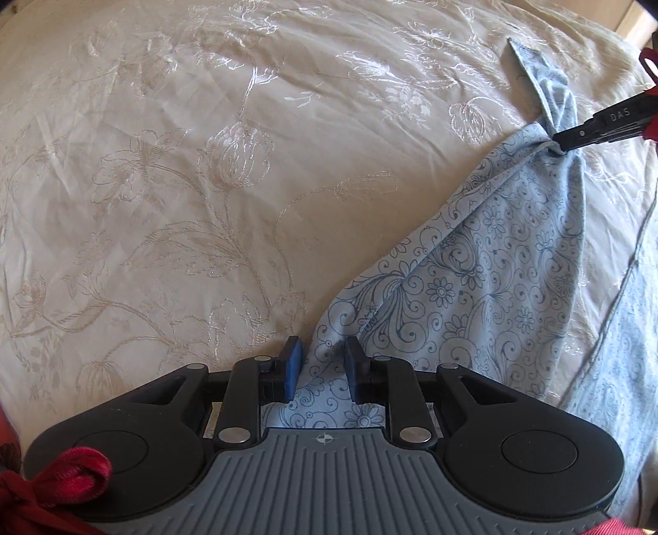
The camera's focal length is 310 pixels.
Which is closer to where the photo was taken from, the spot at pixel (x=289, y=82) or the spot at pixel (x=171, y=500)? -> spot at pixel (x=171, y=500)
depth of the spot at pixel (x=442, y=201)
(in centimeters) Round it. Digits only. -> 20
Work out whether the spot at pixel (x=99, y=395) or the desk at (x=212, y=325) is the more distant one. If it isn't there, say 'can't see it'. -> can't see it
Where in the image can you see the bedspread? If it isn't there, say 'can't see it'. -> (x=173, y=173)
